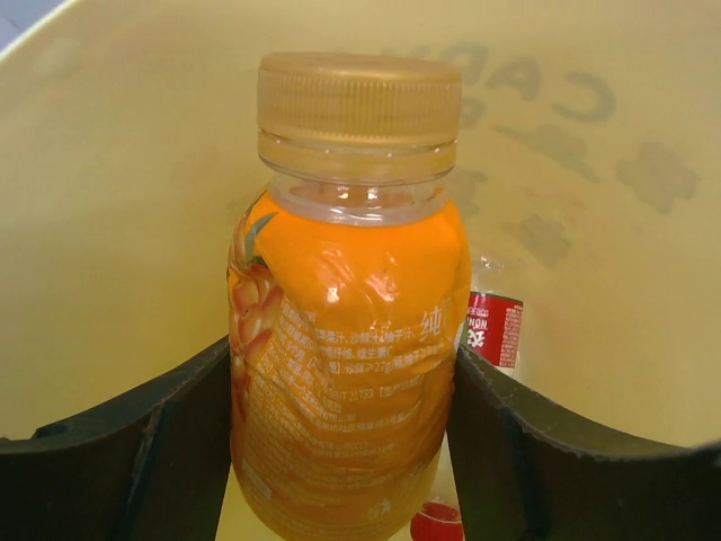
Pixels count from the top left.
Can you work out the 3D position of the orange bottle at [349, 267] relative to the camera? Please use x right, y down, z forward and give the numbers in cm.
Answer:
-0.3, -0.1, 8.3
